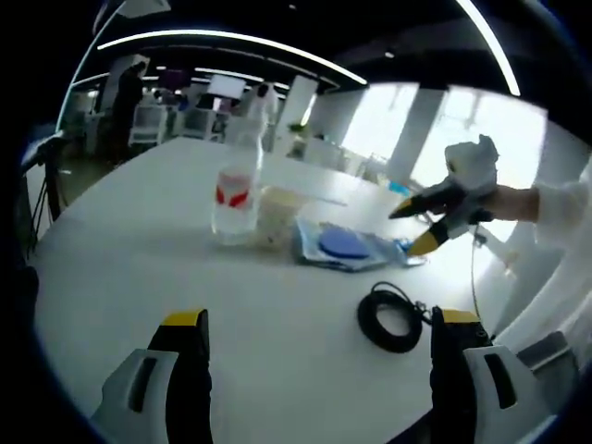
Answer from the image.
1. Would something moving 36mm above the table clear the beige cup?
no
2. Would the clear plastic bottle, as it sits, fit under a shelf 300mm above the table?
yes
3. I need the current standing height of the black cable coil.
It stands 15mm high.
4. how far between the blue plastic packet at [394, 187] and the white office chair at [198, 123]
Approximately 2519mm.
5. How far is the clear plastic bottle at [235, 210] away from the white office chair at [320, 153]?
I get 1581mm.
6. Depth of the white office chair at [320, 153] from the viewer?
It's roughly 1676mm from the lens.
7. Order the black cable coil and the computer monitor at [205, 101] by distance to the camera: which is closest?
The black cable coil.
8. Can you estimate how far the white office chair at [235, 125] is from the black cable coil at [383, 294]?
I'd say 1573mm.
